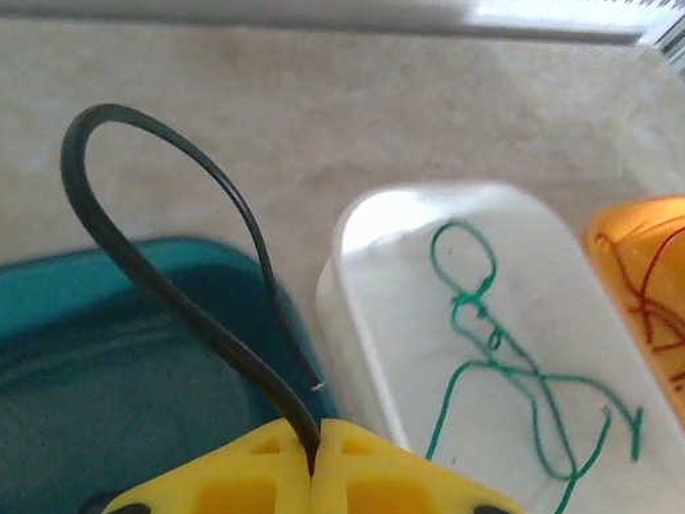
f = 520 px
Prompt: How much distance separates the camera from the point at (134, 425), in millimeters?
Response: That's 239 mm.

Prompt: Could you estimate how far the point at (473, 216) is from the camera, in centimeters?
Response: Roughly 33.4 cm from the viewpoint.

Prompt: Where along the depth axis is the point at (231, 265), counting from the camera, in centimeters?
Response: Its depth is about 23.4 cm.

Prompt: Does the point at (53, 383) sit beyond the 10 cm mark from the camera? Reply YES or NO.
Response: YES.

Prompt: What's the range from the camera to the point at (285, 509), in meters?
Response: 0.063 m or so.

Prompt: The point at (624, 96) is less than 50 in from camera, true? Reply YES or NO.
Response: YES.

